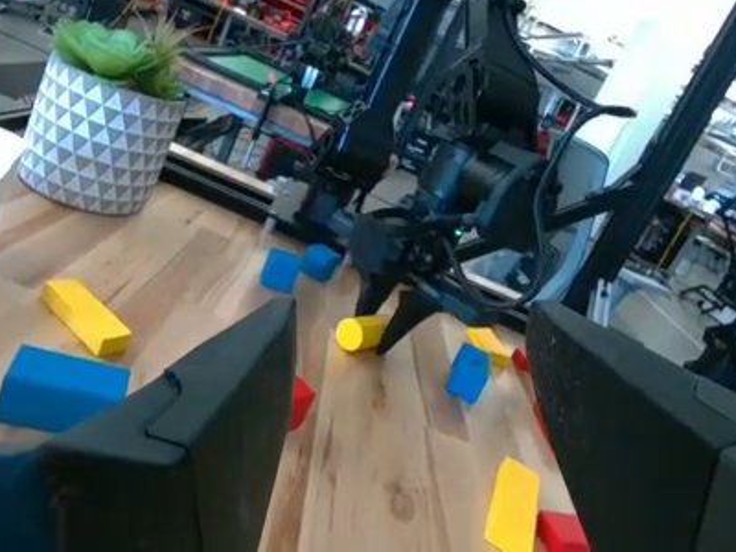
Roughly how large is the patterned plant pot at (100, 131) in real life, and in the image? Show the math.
Physical size ≈ 12.2 cm
Opposite edges: (70, 205), (115, 88)
Apparent size = √((115 − 70)² + (205 − 88)²) = 125 px
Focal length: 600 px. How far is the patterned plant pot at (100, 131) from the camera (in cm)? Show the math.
Distance = focal length × physical size / apparent size = 600 × 12.2 / 125 = 58.6 cm
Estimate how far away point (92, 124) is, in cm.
54.8
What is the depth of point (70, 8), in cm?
490.2
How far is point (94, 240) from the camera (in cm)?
53.6
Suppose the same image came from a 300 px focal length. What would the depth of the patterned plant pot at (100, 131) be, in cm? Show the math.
Distance = focal length × physical size / apparent size = 300 × 12.2 / 125 = 29.3 cm
